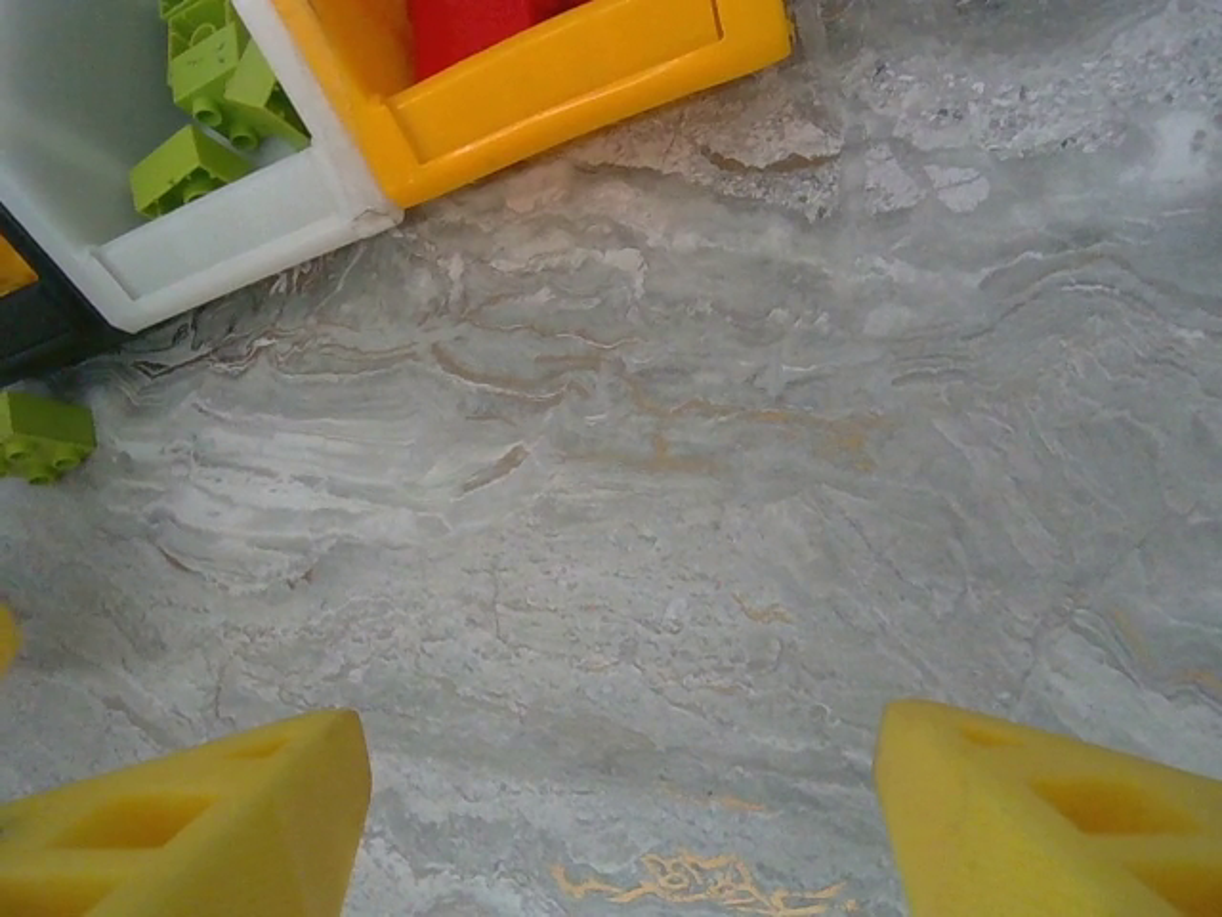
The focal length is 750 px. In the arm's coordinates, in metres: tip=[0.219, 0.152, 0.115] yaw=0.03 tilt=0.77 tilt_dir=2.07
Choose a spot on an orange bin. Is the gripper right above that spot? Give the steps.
Orange bin: pixel (604, 62)
Where the gripper would land: (788, 686)
Error right in the image: about -0.025 m
Error up in the image: about 0.154 m
Image right, in the arm's axes = (cos(yaw), sin(yaw)) = (cos(0.03), sin(0.03)) = (1.000, 0.030)
Image up, in the arm's axes = (-sin(yaw), cos(yaw)) = (-0.030, 1.000)
Move = error right * image right + error up * image up = -0.025 * (1.000, 0.030) + 0.154 * (-0.030, 1.000) = (-0.030, 0.153) m
Target = tip + move = (0.219, 0.152) + (-0.030, 0.153) = (0.189, 0.305) m
Distance to move = sqrt((-0.030)^2 + 0.153^2) = 0.156 m
Lined up (within 0.02 m)? 0.156 >= 0.02, so no
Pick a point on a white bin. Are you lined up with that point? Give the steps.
White bin: pixel (86, 109)
Where the gripper would land: (788, 686)
Error right in the image: about -0.231 m
Error up in the image: about 0.204 m
Image right, in the arm's axes = (cos(yaw), sin(yaw)) = (cos(0.03), sin(0.03)) = (1.000, 0.030)
Image up, in the arm's axes = (-sin(yaw), cos(yaw)) = (-0.030, 1.000)
Move = error right * image right + error up * image up = -0.231 * (1.000, 0.030) + 0.204 * (-0.030, 1.000) = (-0.237, 0.197) m
Target = tip + move = (0.219, 0.152) + (-0.237, 0.197) = (-0.018, 0.349) m
Distance to move = sqrt((-0.237)^2 + 0.197^2) = 0.308 m
Lined up (within 0.02 m)? 0.308 >= 0.02, so no
